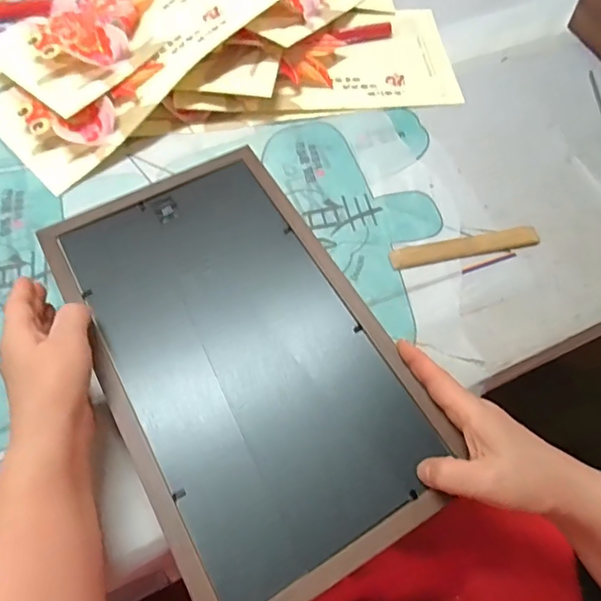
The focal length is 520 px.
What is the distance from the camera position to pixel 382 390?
1.223ft

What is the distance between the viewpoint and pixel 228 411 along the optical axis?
0.368 m

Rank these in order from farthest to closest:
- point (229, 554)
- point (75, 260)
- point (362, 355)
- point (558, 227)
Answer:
point (558, 227)
point (75, 260)
point (362, 355)
point (229, 554)

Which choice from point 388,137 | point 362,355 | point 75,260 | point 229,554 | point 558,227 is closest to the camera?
point 229,554

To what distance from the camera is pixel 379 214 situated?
0.502 meters

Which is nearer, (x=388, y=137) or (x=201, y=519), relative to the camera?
(x=201, y=519)

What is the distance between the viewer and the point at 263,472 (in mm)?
350

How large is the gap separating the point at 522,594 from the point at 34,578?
1.156 feet

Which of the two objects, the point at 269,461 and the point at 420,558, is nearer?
the point at 269,461

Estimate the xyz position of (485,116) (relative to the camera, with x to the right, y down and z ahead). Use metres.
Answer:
(0.212, -0.209, 0.581)

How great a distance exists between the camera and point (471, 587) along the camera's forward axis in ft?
1.346

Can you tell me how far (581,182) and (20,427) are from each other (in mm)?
544

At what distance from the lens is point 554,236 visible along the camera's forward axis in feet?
1.596

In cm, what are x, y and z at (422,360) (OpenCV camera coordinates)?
(8.9, 4.3, 36.8)

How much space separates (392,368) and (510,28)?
0.555m

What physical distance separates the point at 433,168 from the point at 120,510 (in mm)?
423

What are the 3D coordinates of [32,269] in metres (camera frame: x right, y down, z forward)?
(-0.241, -0.028, 0.481)

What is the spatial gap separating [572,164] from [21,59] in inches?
23.66

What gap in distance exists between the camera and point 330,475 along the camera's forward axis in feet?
1.148

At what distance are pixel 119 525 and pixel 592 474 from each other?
12.72 inches

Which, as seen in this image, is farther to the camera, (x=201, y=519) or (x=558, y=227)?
(x=558, y=227)

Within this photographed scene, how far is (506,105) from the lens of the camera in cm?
58.7

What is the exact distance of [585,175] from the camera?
527 mm
